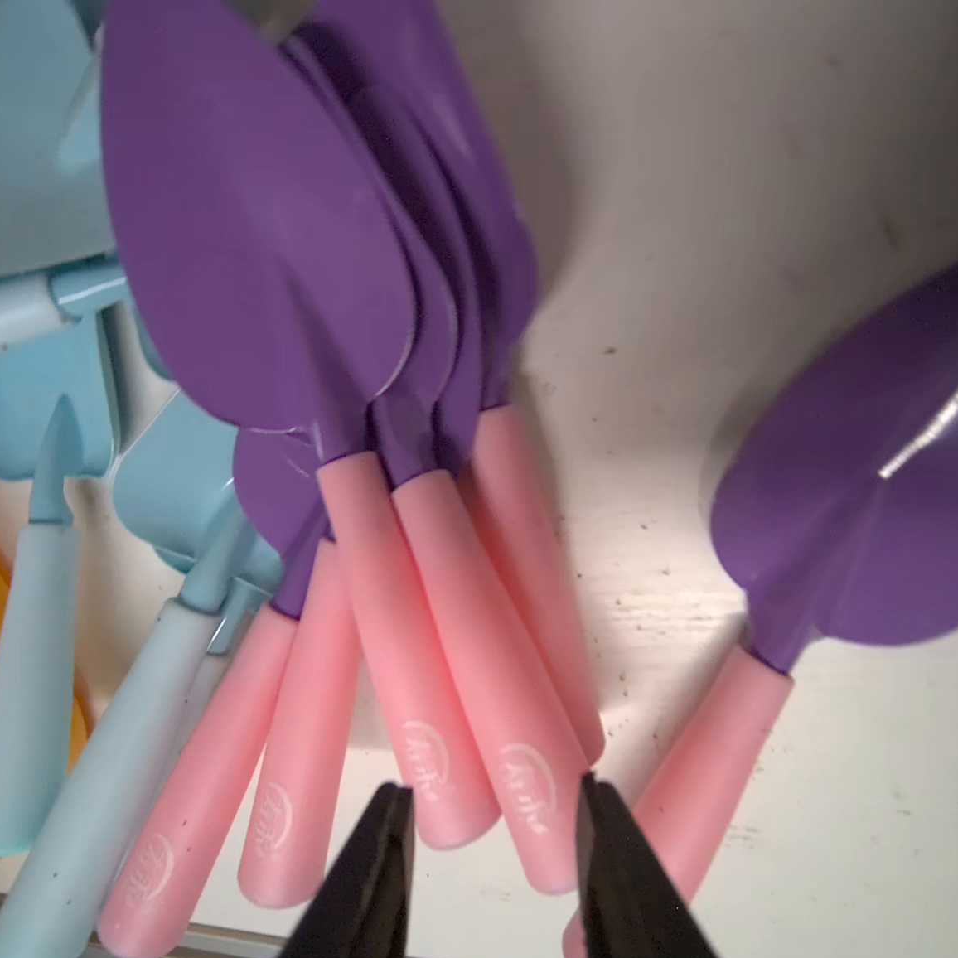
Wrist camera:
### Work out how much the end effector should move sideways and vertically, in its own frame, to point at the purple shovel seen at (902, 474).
Aligning the claw with the purple shovel seen at (902, 474) in the end effector's frame takes 0.10 metres right and 0.03 metres up.

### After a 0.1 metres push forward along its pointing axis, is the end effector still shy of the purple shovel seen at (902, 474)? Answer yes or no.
No.

